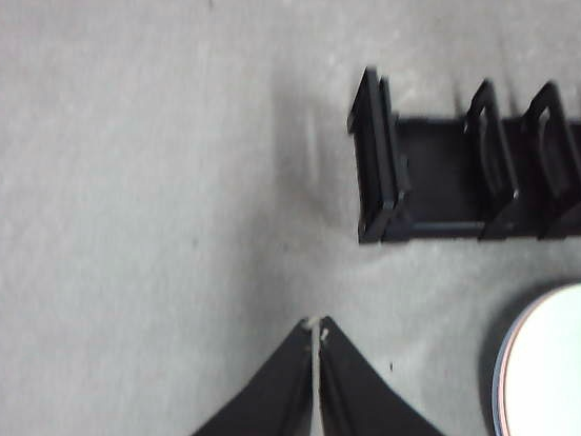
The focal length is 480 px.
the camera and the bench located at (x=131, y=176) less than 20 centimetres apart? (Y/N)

N

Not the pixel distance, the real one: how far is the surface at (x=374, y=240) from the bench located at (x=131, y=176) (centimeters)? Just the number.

21.2

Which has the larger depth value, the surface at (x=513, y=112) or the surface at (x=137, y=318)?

surface at (x=513, y=112)

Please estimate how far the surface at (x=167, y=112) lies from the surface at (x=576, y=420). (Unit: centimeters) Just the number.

42.3

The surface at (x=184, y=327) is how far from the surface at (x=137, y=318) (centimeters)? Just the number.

3.6

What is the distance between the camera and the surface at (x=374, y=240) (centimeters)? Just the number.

39.7

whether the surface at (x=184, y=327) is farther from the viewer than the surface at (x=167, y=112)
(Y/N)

N

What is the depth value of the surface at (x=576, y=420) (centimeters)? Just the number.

35.7

